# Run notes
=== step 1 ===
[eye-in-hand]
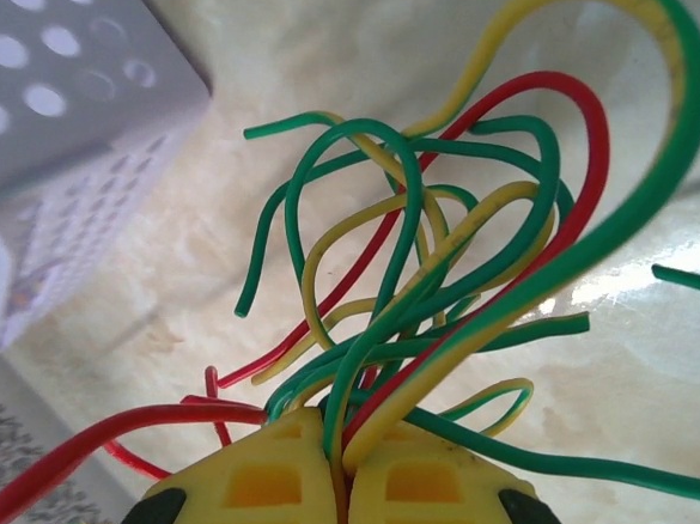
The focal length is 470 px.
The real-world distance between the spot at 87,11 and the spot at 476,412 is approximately 7 inches.
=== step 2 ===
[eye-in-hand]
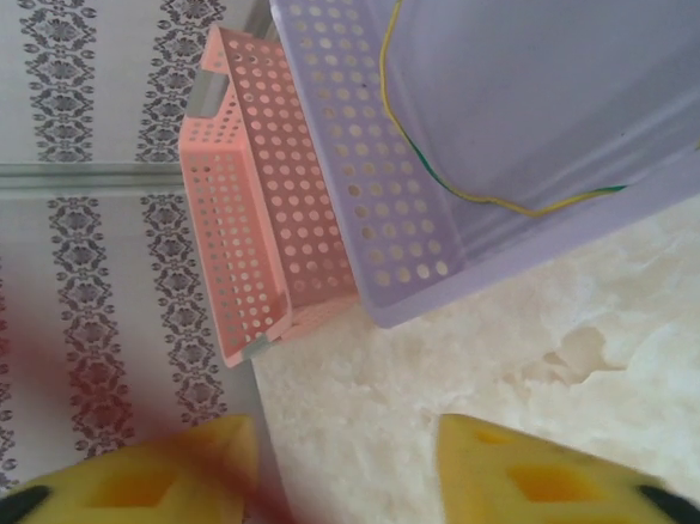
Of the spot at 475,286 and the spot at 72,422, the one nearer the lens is the spot at 475,286.
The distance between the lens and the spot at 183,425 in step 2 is 27 inches.
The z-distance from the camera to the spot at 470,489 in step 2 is 3 inches.
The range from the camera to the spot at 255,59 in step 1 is 6 inches.
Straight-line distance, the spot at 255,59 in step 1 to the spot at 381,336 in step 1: 4 inches.
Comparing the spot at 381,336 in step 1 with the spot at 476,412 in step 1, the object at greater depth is the spot at 476,412 in step 1.
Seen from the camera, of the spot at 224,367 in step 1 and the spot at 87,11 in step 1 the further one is the spot at 224,367 in step 1.
